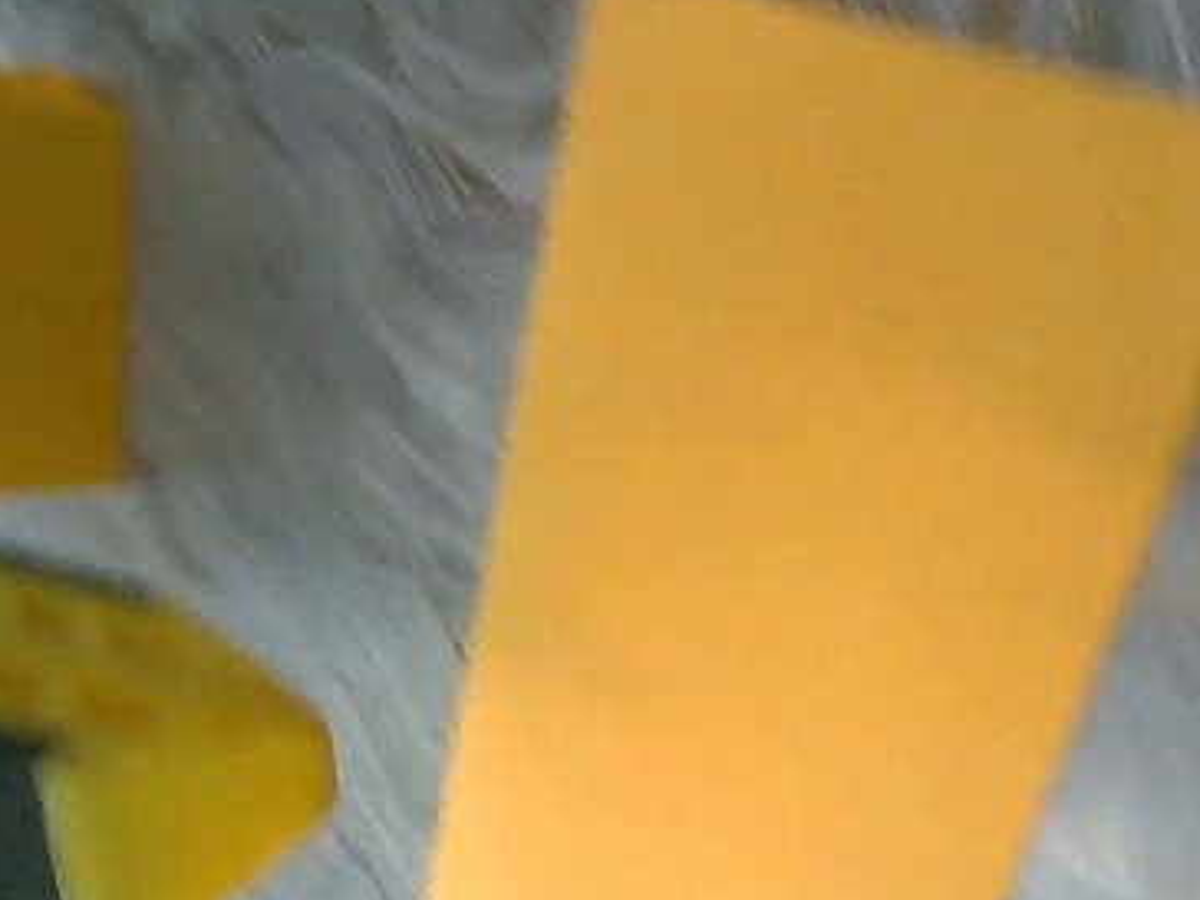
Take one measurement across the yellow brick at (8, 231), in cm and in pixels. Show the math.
True size ≈ 7.9 cm
Opposite edges: (8, 74), (8, 489)
Size in pixels = 489 - 74 = 415 px
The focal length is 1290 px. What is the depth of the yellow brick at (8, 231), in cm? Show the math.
Distance = focal length × true size / size in pixels = 1290 × 7.9 / 415 = 24.6 cm
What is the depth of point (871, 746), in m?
0.169
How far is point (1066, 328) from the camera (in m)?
0.143
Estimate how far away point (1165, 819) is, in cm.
14.6
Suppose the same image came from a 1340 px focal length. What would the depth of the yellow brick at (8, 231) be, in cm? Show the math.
Distance = focal length × true size / size in pixels = 1340 × 7.9 / 415 = 25.5 cm
